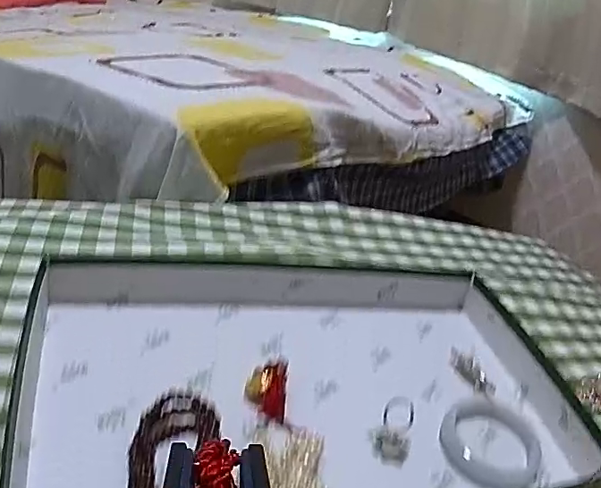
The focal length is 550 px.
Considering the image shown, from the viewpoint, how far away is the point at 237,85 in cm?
74.5

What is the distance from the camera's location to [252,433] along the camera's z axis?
279 millimetres

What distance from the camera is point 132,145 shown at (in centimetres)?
57.7

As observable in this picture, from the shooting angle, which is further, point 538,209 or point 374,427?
point 538,209

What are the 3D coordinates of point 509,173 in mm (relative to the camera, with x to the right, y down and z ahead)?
(700, -249, 1751)

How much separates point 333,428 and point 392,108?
86.6 cm

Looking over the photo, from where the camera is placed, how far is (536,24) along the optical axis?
4.853ft

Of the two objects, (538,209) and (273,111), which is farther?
(538,209)

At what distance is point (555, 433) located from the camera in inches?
12.73

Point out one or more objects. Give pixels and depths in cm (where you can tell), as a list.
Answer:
- shallow white-lined tray [39,376]
- ring [397,416]
- white bangle [489,446]
- red-gold charm [268,387]: 29.9 cm
- dark bead bracelet [155,430]
- bed [163,107]: 56.7 cm

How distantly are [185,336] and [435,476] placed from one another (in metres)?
0.174

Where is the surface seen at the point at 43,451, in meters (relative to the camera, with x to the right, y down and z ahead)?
(-0.124, 0.099, 0.233)

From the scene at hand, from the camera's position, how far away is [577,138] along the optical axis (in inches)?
62.58

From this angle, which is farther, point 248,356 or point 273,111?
point 273,111

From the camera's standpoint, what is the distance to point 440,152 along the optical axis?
1120 millimetres

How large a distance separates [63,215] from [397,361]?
0.999 feet

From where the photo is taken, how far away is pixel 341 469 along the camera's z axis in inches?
10.59

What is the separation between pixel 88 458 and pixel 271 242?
0.299 metres
